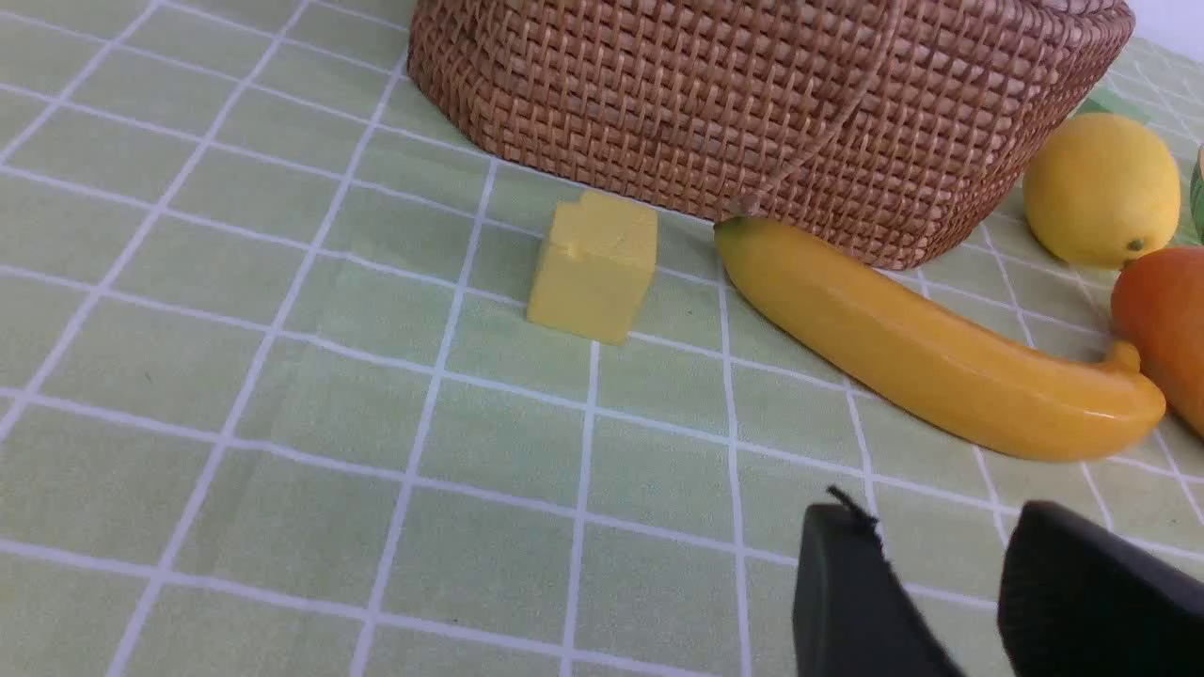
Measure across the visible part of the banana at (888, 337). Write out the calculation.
True size ≈ 15.5 cm
Endpoints: (732, 283), (1153, 428)
Size in the image = √((1153 − 732)² + (428 − 283)²) = 445 px
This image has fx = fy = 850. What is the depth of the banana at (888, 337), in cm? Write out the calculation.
Distance = focal length × true size ÷ size in the image = 850 × 15.5 ÷ 445 = 29.6 cm
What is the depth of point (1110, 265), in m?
0.397
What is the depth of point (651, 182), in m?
0.336
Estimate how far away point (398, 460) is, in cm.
22.7
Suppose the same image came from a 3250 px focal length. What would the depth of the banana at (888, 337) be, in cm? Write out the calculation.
Distance = focal length × true size ÷ size in the image = 3250 × 15.5 ÷ 445 = 113.2 cm
